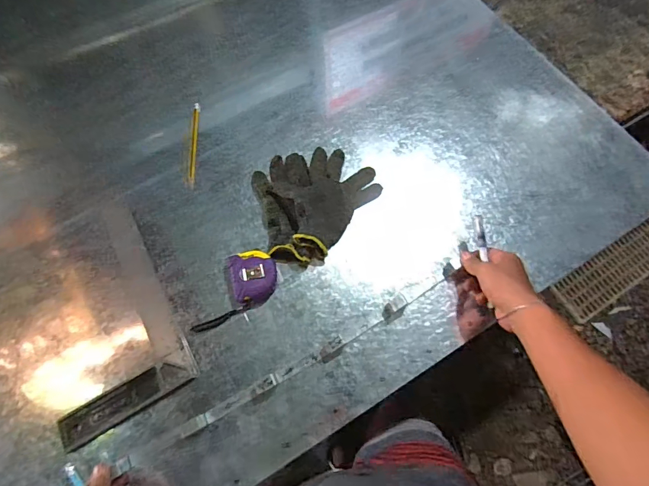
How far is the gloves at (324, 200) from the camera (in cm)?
64.9
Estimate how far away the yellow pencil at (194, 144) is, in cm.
72.3
